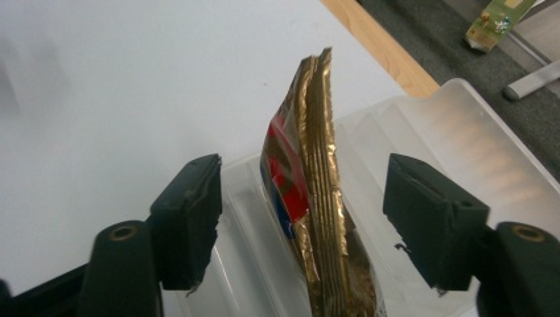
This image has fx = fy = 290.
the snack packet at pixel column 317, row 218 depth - 7.8 cm
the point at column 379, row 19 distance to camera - 126.0 cm
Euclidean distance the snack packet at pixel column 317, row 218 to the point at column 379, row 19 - 140.7 cm
